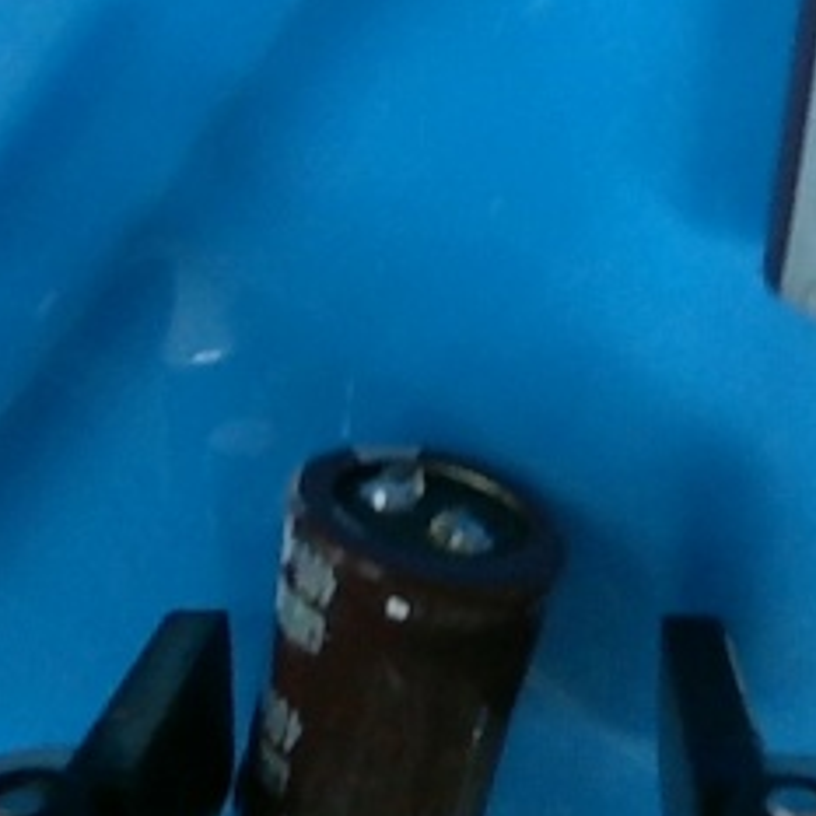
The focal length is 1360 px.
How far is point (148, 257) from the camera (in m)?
0.149
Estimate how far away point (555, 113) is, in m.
0.142
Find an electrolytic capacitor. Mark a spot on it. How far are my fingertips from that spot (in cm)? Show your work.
Where the fingertips would meet: at (440, 731), depth ~ 16.4 cm
Electrolytic capacitor: at (379, 716), depth ~ 12.6 cm
Forward = object depth - fingertip depth = 12.6 - 16.4 = -3.8 cm
Right of the fingertips ~ -0.3 cm
Down from the fingertips ~ -1.6 cm
Straight-line distance = sqrt(forward**2 + right**2 + down**2) = sqrt((-3.8)**2 + (-0.3)**2 + (-1.6)**2) = 4.1 cm
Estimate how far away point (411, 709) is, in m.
0.126
